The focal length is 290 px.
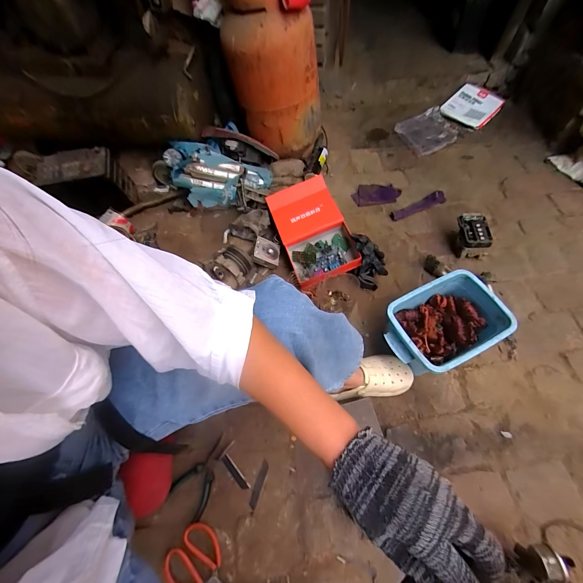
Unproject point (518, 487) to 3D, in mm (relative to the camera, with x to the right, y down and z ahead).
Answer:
(496, 428, 625)

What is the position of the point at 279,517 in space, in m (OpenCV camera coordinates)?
(-0.027, 0.499, 0.633)

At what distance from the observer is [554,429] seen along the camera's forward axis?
27.06 inches

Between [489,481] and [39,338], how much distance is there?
84.3 centimetres

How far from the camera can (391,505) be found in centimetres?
22.7

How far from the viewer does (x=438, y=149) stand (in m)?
1.171

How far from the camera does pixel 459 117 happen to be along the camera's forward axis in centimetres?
120.6

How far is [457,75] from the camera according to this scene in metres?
1.227

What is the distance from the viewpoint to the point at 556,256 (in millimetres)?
917

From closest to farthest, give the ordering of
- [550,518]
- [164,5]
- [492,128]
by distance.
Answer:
[550,518], [164,5], [492,128]

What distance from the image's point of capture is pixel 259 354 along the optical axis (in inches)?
12.16

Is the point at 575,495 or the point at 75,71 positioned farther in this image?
the point at 75,71

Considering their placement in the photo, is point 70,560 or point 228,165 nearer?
point 70,560

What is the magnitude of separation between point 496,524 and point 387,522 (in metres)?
0.558

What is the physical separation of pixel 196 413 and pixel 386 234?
85.2 cm

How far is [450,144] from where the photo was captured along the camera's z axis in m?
1.165

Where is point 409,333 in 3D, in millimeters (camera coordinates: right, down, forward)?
(294, 104, 711)

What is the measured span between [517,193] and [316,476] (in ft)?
3.782

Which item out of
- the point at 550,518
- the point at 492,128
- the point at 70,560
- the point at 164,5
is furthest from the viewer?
the point at 492,128

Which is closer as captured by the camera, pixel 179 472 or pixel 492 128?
pixel 179 472

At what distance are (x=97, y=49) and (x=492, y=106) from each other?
148.2 cm

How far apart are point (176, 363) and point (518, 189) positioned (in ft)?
4.198

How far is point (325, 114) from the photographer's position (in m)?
1.326
